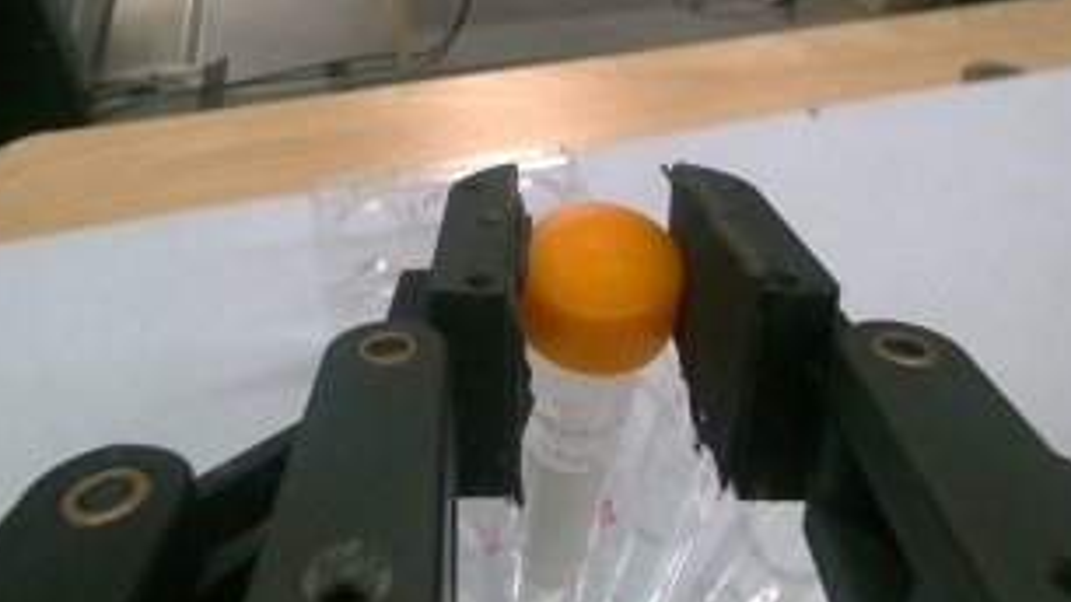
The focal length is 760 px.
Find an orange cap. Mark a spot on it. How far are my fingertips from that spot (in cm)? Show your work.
Where the fingertips would meet: at (584, 233), depth ≈ 11.2 cm
Orange cap: at (603, 285), depth ≈ 9.8 cm
Forward = object depth - fingertip depth = 9.8 - 11.2 = -1.4 cm
Right of the fingertips ≈ 0.1 cm
Down from the fingertips ≈ 0.6 cm
Distance = sqrt(forward^2 + right^2 + down^2) = sqrt((-1.4)^2 + 0.1^2 + 0.6^2) = 1.5 cm
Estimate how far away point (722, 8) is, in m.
1.84
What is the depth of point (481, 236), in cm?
9.0
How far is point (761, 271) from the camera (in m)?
0.08
